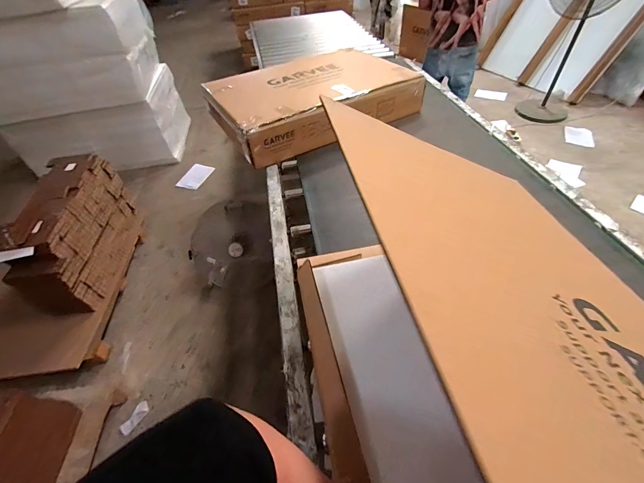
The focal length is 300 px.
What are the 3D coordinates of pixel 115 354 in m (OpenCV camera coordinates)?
(-1.042, 0.570, 1.529)

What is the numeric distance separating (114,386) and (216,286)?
2.215 feet

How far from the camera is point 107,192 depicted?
1746 millimetres

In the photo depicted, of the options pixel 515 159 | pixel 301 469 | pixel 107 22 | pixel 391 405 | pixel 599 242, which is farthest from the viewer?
pixel 107 22

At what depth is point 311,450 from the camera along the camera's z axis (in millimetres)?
579

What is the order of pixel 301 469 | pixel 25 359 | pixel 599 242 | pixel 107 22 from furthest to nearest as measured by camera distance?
1. pixel 107 22
2. pixel 25 359
3. pixel 599 242
4. pixel 301 469

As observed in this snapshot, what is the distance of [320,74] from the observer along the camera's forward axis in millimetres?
1416

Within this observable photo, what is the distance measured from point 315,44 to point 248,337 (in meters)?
2.325

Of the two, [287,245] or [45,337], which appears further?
[45,337]

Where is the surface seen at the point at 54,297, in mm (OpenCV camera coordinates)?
(-1228, 258, 1389)

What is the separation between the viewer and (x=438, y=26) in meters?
2.140

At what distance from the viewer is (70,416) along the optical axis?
1167 mm

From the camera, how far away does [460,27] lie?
207.5 centimetres

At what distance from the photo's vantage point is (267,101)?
133.3cm

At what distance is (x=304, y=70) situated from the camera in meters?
1.460

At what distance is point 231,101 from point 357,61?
2.186ft

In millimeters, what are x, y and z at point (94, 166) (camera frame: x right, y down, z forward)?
(-1263, -416, 1681)

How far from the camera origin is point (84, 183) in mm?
1587

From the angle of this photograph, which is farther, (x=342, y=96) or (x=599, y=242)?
(x=342, y=96)

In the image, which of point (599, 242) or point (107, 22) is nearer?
point (599, 242)

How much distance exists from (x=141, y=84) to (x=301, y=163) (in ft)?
6.014

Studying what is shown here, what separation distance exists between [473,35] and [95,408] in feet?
10.109

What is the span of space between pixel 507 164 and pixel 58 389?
2.052m
